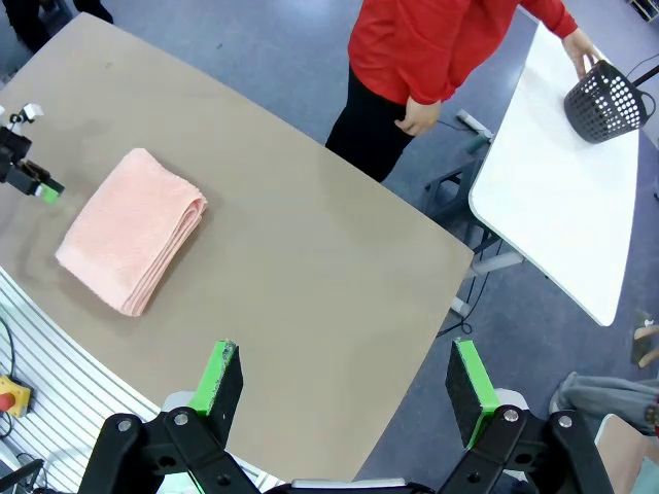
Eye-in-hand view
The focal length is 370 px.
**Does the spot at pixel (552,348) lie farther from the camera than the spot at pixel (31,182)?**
Yes.

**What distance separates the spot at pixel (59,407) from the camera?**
Roughly 64.6 centimeters.

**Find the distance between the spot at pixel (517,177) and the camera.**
Somewhere near 86.9 centimeters.

